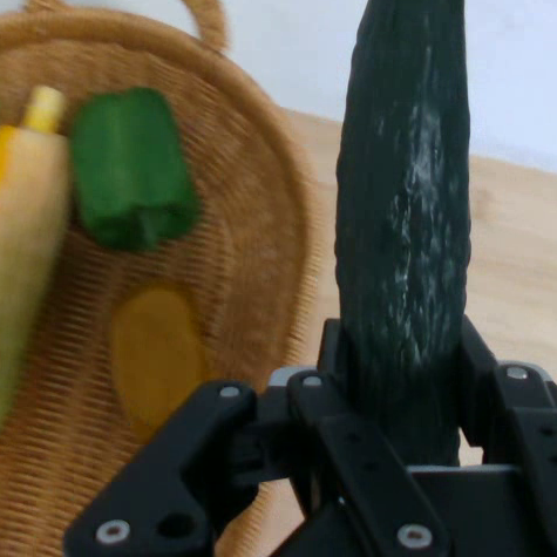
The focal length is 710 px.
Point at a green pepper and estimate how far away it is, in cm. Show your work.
Location: (135, 192)
Edge pixels: (106, 95), (151, 249)
Size in the image = sqrt((151 - 106)^2 + (249 - 95)^2) = 160 px
Real size: about 9.1 cm
Distance from the camera = focal length * real size / size in the image = 710 * 9.1 / 160 = 40.4 cm
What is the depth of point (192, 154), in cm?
44.5
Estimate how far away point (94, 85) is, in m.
0.421
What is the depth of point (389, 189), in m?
0.167
